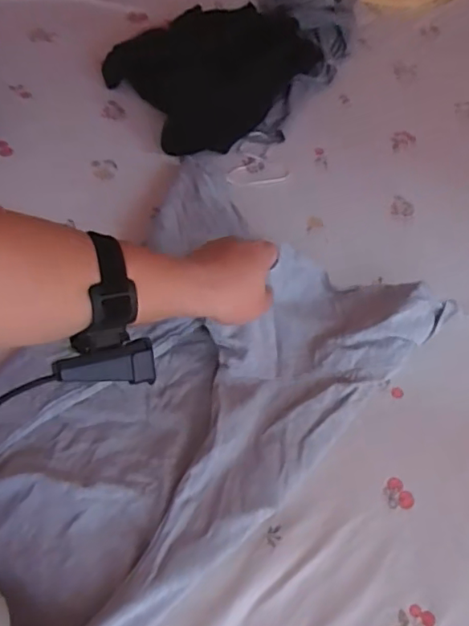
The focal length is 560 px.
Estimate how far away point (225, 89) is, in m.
0.682
